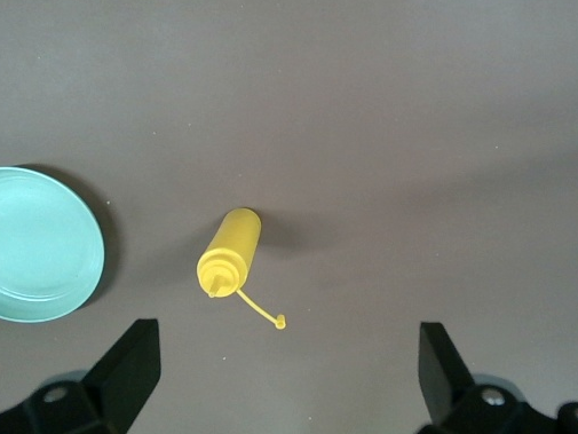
> How far apart are the fingertips and the yellow squeeze bottle at pixel [230, 251]?
~26.7 cm
